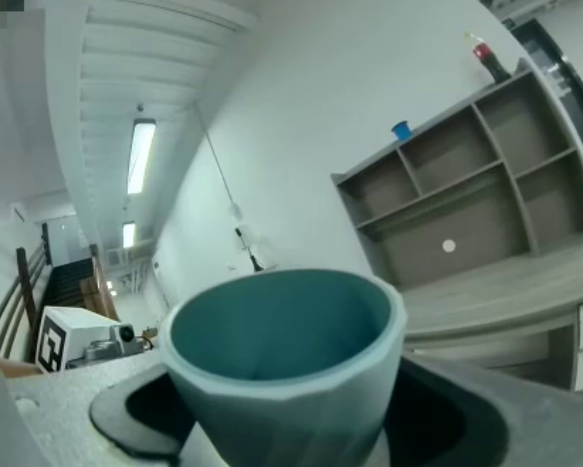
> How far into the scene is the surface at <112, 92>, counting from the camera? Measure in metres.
about 1.36 m
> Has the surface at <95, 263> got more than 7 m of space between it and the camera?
no
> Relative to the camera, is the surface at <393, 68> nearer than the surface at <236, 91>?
yes
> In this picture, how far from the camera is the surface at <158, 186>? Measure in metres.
about 2.96 m
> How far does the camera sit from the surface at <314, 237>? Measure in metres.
about 1.29 m
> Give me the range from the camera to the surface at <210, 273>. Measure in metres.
about 2.37 m
